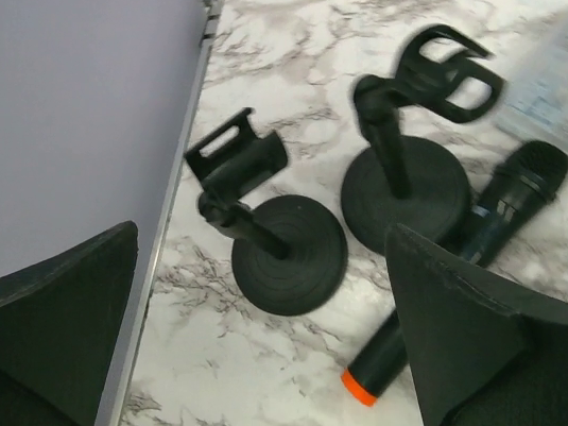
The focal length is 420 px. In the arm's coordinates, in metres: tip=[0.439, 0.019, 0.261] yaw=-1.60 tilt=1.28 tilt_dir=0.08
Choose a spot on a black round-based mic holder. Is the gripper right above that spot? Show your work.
Black round-based mic holder: at (289, 252)
Where the gripper would land: (367, 301)
Error right in the picture ≈ -0.063 m
Error up in the picture ≈ 0.043 m
Picture right, in the arm's axes = (cos(yaw), sin(yaw)) = (cos(-1.60), sin(-1.60)) = (-0.029, -1.000)
Picture up, in the arm's axes = (-sin(yaw), cos(yaw)) = (1.000, -0.029)
Move = error right × picture right + error up × picture up = -0.063 × (-0.029, -1.000) + 0.043 × (1.000, -0.029) = (0.045, 0.062) m
Target = tip + move = (0.439, 0.019) + (0.045, 0.062) = (0.484, 0.081) m
Length of the move = √(0.045² + 0.062²) = 0.077 m
Lined up (within 0.02 m)? 0.077 ≥ 0.02, so no
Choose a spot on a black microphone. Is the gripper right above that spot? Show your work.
Black microphone: at (527, 181)
Where the gripper would land: (367, 301)
Error right in the picture ≈ 0.130 m
Error up in the picture ≈ 0.075 m
Picture right, in the arm's axes = (cos(yaw), sin(yaw)) = (cos(-1.60), sin(-1.60)) = (-0.029, -1.000)
Picture up, in the arm's axes = (-sin(yaw), cos(yaw)) = (1.000, -0.029)
Move = error right × picture right + error up × picture up = 0.130 × (-0.029, -1.000) + 0.075 × (1.000, -0.029) = (0.071, -0.132) m
Target = tip + move = (0.439, 0.019) + (0.071, -0.132) = (0.510, -0.113) m
Length of the move = √(0.071² + (-0.132)²) = 0.150 m
Lined up (within 0.02 m)? 0.150 ≥ 0.02, so no
